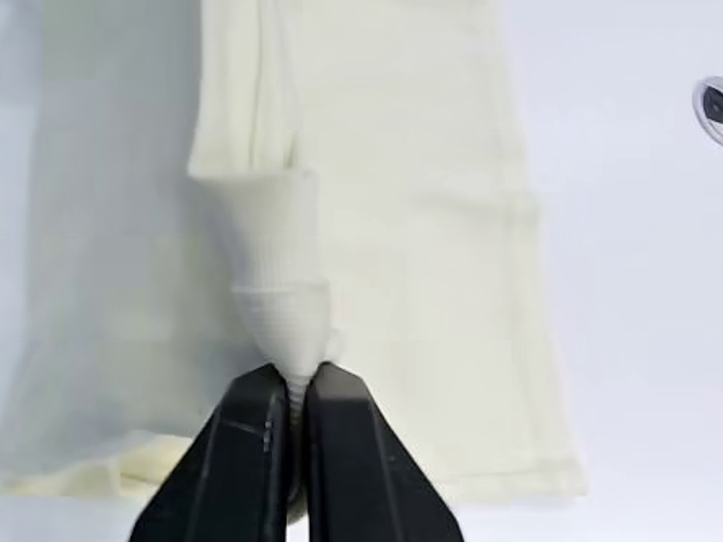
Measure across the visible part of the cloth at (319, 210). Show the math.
Actual span: about 26.9 cm
Edge pixels: (34, 207), (538, 213)
Span in pixels = sqrt((538 - 34)^2 + (213 - 207)^2) = 504 px
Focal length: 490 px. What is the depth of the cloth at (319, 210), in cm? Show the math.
Distance = focal length * actual span / span in pixels = 490 * 26.9 / 504 = 26.2 cm
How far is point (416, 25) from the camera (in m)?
0.309
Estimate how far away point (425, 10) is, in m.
0.313
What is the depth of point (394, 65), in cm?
29.6
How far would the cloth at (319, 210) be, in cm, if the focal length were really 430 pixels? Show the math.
Distance = focal length * actual span / span in pixels = 430 * 26.9 / 504 = 23.0 cm
